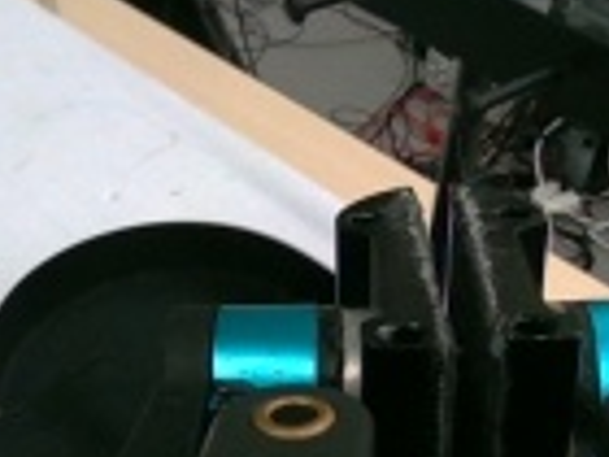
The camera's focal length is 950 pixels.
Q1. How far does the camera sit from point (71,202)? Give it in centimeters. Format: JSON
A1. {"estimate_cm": 51}

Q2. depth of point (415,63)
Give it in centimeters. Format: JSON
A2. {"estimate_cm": 202}

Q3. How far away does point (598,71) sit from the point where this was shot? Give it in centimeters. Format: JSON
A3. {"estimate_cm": 25}

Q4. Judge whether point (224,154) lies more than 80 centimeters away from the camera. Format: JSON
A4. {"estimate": false}

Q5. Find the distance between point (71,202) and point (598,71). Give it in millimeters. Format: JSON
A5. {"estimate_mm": 323}

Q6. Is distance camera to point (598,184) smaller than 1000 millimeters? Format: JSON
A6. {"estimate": false}

